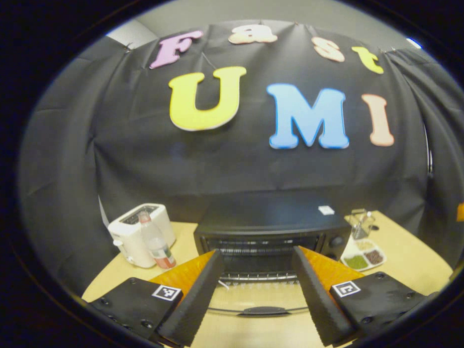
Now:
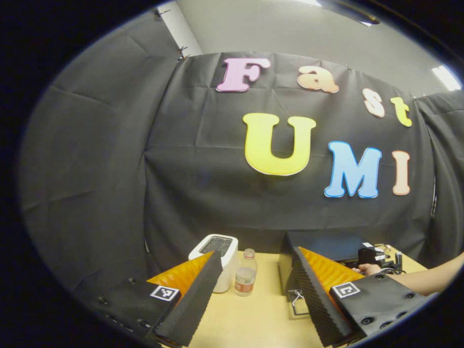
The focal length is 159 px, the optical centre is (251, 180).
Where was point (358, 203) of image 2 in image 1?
[322, 155]
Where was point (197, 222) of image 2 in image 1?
[141, 195]
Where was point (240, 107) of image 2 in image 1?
[169, 76]
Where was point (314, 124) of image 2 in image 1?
[244, 71]
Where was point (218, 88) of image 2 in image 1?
[151, 66]
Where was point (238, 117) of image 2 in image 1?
[166, 84]
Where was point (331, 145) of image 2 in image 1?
[271, 88]
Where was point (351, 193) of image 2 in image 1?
[309, 142]
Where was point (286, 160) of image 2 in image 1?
[212, 111]
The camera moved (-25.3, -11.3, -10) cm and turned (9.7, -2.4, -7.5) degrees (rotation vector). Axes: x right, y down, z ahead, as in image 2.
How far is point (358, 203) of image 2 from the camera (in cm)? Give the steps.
Match in image 1: (322, 155)
Lens distortion: too large to triangulate
Depth by eye ≈ 72.4 cm
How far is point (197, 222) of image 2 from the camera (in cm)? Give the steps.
Match in image 1: (141, 195)
Lens distortion: too large to triangulate
Depth by eye ≈ 76.0 cm
